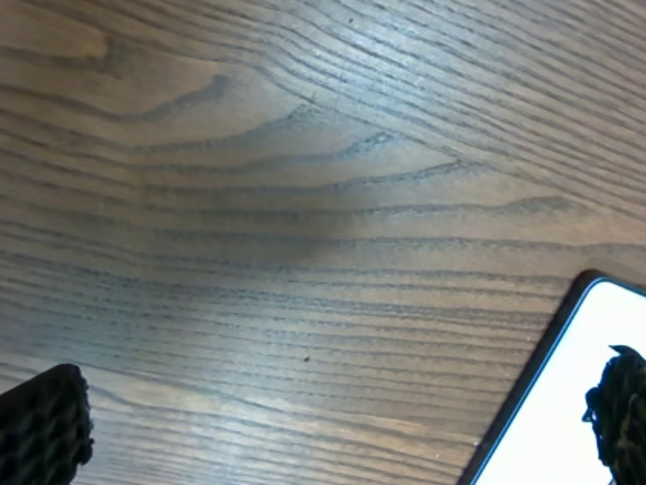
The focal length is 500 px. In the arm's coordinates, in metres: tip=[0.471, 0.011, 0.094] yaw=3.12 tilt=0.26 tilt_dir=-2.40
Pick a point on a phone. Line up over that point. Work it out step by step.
Phone: pixel (536, 455)
Where the gripper would land: (276, 232)
Error right in the image: about 0.122 m
Error up in the image: about -0.116 m
Image right, in the arm's axes = (cos(yaw), sin(yaw)) = (cos(3.12), sin(3.12)) = (-1.000, 0.022)
Image up, in the arm's axes = (-sin(yaw), cos(yaw)) = (-0.022, -1.000)
Move = error right * image right + error up * image up = 0.122 * (-1.000, 0.022) + (-0.116) * (-0.022, -1.000) = (-0.119, 0.119) m
Goal = tip + move = (0.471, 0.011) + (-0.119, 0.119) = (0.352, 0.130) m
Distance to move = sqrt((-0.119)^2 + 0.119^2) = 0.168 m
Already lined up (within 0.02 m)? 0.168 >= 0.02, so no
